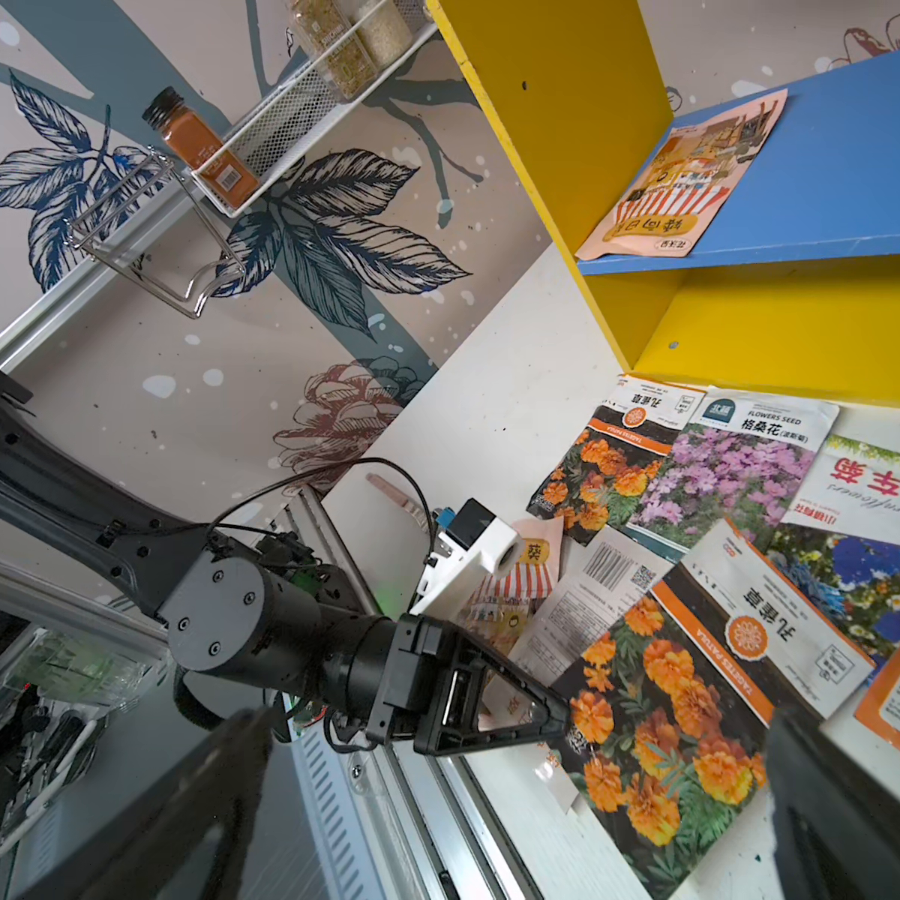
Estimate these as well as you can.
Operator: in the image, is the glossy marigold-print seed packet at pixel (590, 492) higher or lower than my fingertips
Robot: Higher.
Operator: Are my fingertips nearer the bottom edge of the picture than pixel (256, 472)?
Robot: Yes.
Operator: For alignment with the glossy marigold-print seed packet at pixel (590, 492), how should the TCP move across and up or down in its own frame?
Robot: Right: 0.073 meters, down: 0.162 meters.
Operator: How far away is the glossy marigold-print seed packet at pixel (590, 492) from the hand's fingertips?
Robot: 0.390 meters.
